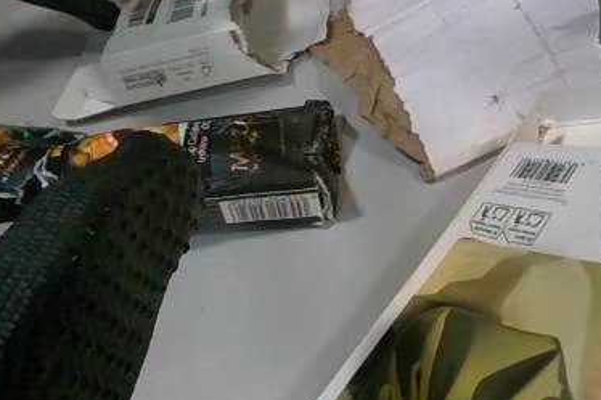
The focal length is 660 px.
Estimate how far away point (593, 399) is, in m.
0.12
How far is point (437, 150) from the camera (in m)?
0.20
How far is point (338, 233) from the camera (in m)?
0.20
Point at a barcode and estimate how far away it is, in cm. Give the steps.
Location: (551, 171)
Edges: (515, 168), (574, 173)
Span in pixels = √((574 − 515)² + (173 − 168)²) = 59 px
Actual span ≈ 1.6 cm
Distance = focal length × actual span / span in pixels = 660 × 1.6 / 59 = 17.9 cm
